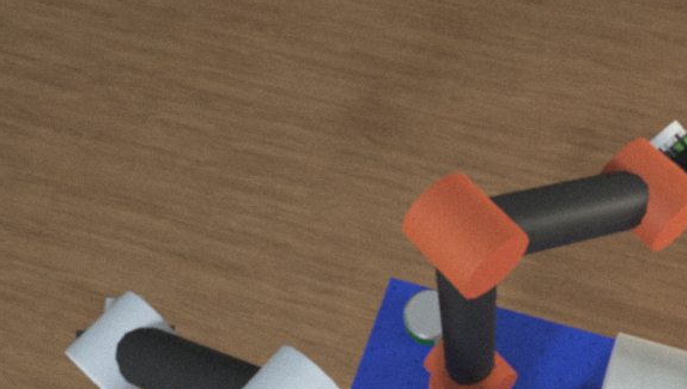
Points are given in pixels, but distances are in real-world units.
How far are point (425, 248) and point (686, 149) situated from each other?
1.430 feet

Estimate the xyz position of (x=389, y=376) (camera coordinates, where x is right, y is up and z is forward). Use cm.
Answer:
(7.2, -28.3, 160.0)

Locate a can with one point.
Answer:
[424, 317]

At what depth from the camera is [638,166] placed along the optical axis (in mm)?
1197

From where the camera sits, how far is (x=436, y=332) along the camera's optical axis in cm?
159.3

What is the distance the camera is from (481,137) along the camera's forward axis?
270.7cm

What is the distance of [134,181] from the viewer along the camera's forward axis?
273.5 centimetres

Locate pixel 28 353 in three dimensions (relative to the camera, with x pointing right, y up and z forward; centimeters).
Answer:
(-75.7, -38.3, 251.3)

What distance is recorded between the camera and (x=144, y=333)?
1.206 meters

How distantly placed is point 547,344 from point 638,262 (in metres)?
0.969

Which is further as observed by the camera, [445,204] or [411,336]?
[411,336]

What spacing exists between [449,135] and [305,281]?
55.4 cm

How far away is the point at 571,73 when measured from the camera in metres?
2.783

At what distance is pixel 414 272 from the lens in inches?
99.45

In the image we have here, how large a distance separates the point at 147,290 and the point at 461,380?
1.307m

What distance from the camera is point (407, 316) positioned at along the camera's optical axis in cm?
161.1
